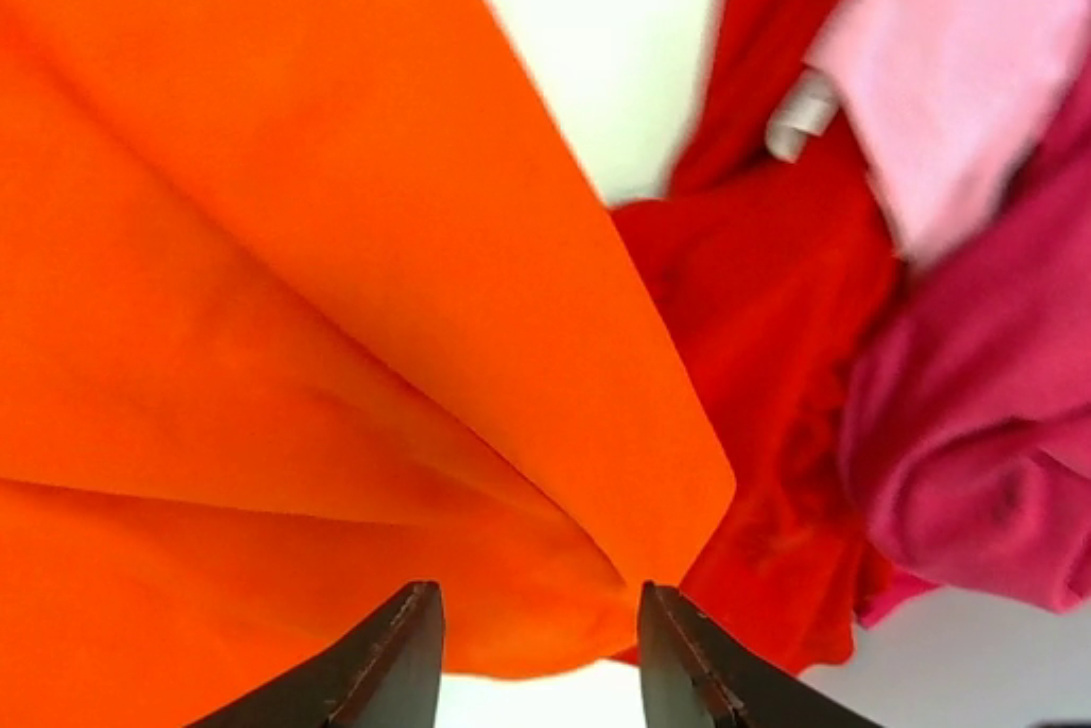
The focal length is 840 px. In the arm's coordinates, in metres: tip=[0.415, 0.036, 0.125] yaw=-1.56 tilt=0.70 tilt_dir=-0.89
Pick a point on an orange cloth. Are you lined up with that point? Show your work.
Orange cloth: at (262, 325)
Spot straight below the gripper: (347, 435)
Offset right in the image ≈ -0.016 m
Offset up in the image ≈ 0.030 m
Image right, in the arm's axes = (cos(yaw), sin(yaw)) = (cos(-1.56), sin(-1.56)) = (0.011, -1.000)
Image up, in the arm's axes = (-sin(yaw), cos(yaw)) = (1.000, 0.011)
Move = offset right × image right + offset up × image up = -0.016 × (0.011, -1.000) + 0.030 × (1.000, 0.011) = (0.030, 0.016) m
New position = tip + move = (0.415, 0.036) + (0.030, 0.016) = (0.445, 0.052) m
Length of the move = √(0.030² + 0.016²) = 0.034 m
Lined up (within 0.02 m)? 0.034 ≥ 0.02, so no
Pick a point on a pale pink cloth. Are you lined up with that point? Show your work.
Pale pink cloth: at (951, 71)
Spot straight below the gripper: (347, 435)
Offset right in the image ≈ 0.159 m
Offset up in the image ≈ 0.086 m
Image right, in the arm's axes = (cos(yaw), sin(yaw)) = (cos(-1.56), sin(-1.56)) = (0.011, -1.000)
Image up, in the arm's axes = (-sin(yaw), cos(yaw)) = (1.000, 0.011)
Move = offset right × image right + offset up × image up = 0.159 × (0.011, -1.000) + 0.086 × (1.000, 0.011) = (0.088, -0.158) m
New position = tip + move = (0.415, 0.036) + (0.088, -0.158) = (0.503, -0.122) m
Length of the move = √(0.088² + (-0.158)²) = 0.181 m
Lined up (within 0.02 m)? 0.181 ≥ 0.02, so no
